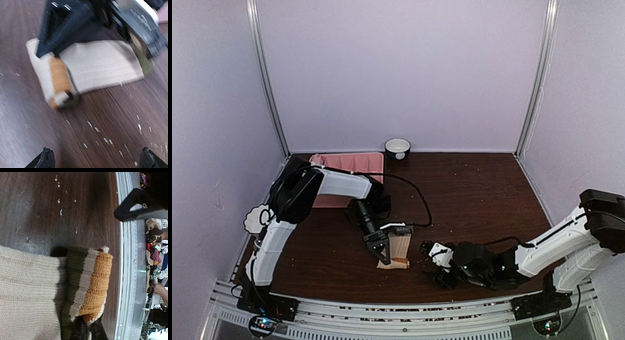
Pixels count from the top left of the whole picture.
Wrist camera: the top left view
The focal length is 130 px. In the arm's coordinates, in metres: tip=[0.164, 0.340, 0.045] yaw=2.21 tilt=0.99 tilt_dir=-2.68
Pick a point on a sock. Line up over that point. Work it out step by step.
Sock: at (92, 66)
Going straight down, the gripper lands at: (88, 156)
Gap right in the picture ≈ 0.004 m
Gap up in the picture ≈ 0.111 m
Picture right, in the arm's axes = (cos(yaw), sin(yaw)) = (cos(2.21), sin(2.21)) = (-0.597, 0.803)
Picture up, in the arm's axes = (-sin(yaw), cos(yaw)) = (-0.803, -0.597)
Move = gap right × picture right + gap up × picture up = 0.004 × (-0.597, 0.803) + 0.111 × (-0.803, -0.597) = (-0.092, -0.063) m
New position = tip + move = (0.164, 0.340) + (-0.092, -0.063) = (0.072, 0.277) m
Length of the move = √((-0.092)² + (-0.063)²) = 0.112 m
Already lined up (within 0.02 m)? 0.112 ≥ 0.02, so no
